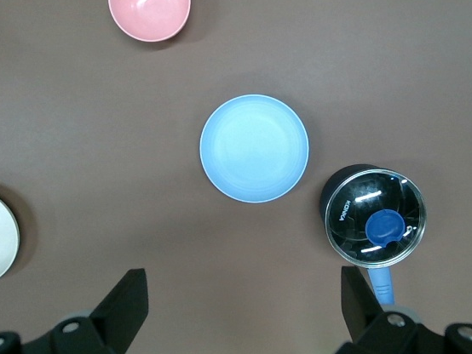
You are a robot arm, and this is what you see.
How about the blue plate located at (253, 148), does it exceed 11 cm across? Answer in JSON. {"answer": true}
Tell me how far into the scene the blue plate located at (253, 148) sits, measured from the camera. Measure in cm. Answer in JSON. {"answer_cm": 62.6}
